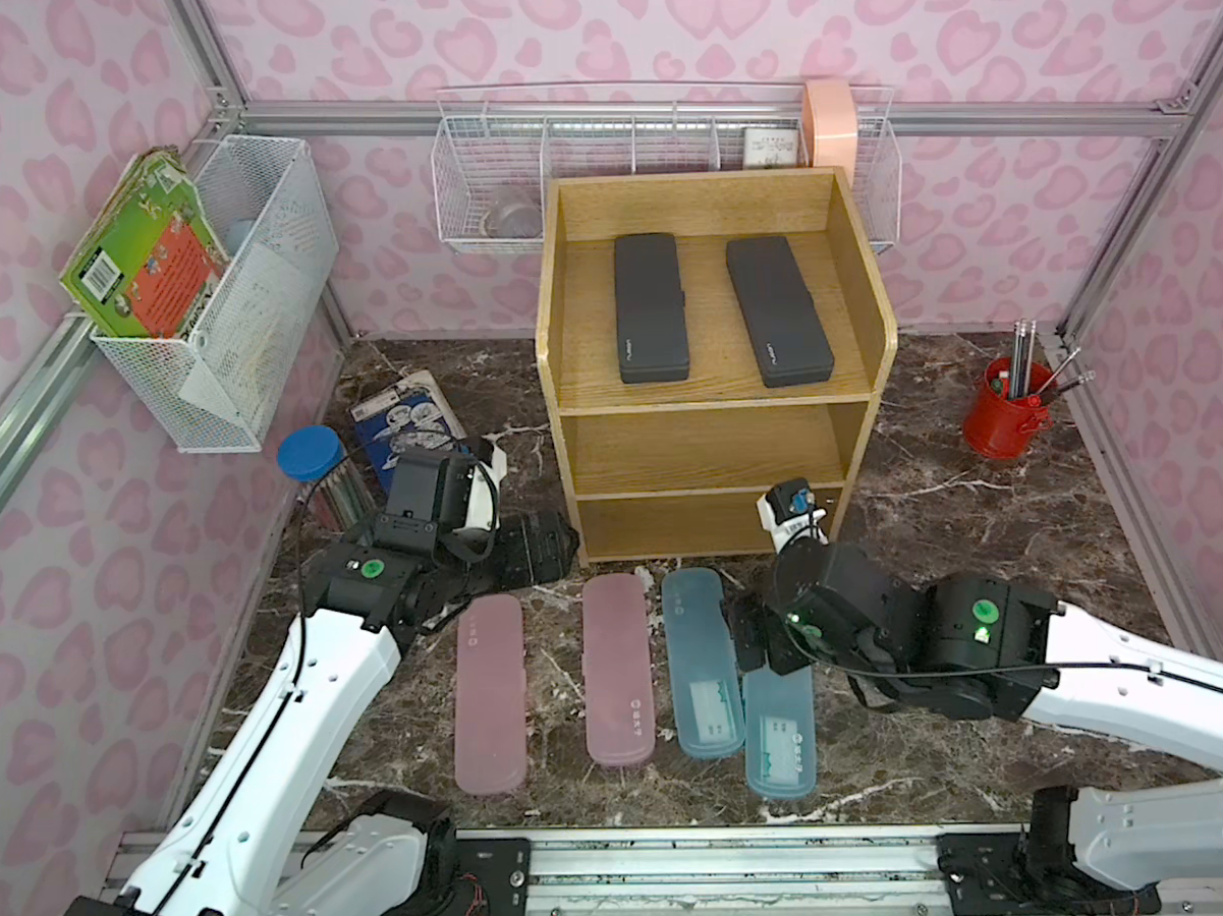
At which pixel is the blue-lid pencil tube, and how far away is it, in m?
(334, 496), 0.875 m
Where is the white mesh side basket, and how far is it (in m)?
(217, 386), 0.736 m
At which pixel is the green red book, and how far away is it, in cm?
(148, 260), 73.3 cm
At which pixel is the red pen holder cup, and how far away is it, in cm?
(1007, 410), 102.7 cm
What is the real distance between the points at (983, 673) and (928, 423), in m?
0.71
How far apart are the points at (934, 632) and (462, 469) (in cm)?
37.3
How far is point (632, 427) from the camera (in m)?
0.90
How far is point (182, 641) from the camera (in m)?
0.89
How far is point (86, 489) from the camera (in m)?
0.74
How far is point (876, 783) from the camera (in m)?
0.81
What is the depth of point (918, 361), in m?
1.20
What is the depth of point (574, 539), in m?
0.77
